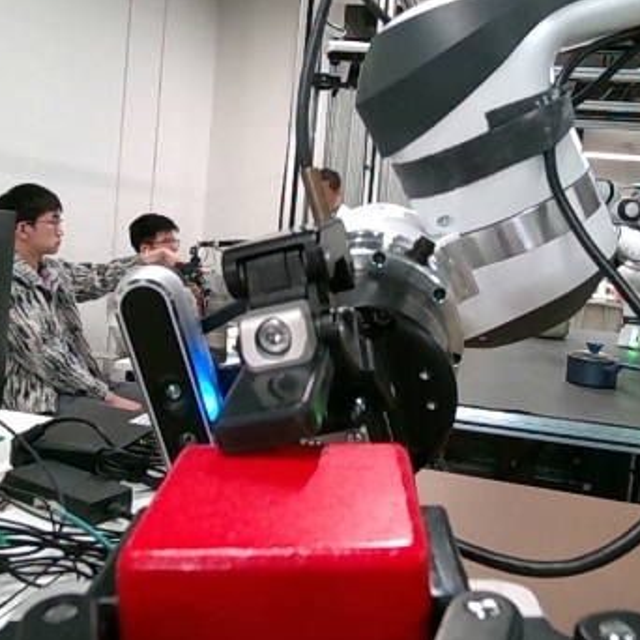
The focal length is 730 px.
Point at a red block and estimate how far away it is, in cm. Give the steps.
Pixel: (274, 571)
Opposite edges: (118, 577), (427, 577)
Size in the image = 427 - 118 = 309 px
Physical size ≈ 4.8 cm
Depth = focal length × physical size / size in the image = 730 × 4.8 / 309 = 11.3 cm
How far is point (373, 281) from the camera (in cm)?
28.6
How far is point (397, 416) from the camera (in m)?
0.281
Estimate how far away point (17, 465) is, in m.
1.128
